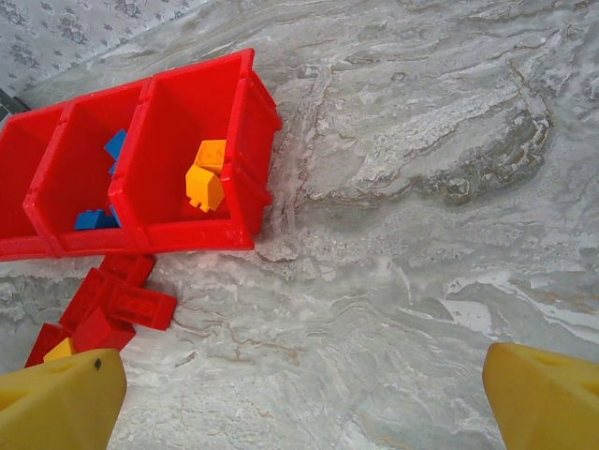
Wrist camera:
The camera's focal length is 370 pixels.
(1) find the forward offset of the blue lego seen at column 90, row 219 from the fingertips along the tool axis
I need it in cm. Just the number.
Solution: 29.0
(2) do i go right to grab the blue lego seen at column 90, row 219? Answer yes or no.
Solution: no
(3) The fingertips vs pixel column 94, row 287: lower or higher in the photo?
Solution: lower
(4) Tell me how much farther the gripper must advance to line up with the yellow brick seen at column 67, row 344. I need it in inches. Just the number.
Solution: 7.5
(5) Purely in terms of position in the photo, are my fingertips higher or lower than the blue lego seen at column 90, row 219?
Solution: lower
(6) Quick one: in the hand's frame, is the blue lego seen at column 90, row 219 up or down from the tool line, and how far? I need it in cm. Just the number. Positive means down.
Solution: 9.0
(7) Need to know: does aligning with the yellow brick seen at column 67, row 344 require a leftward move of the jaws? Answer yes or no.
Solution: yes
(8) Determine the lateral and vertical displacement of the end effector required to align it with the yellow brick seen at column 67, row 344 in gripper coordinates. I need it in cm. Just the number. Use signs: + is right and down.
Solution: -22.0, 17.4
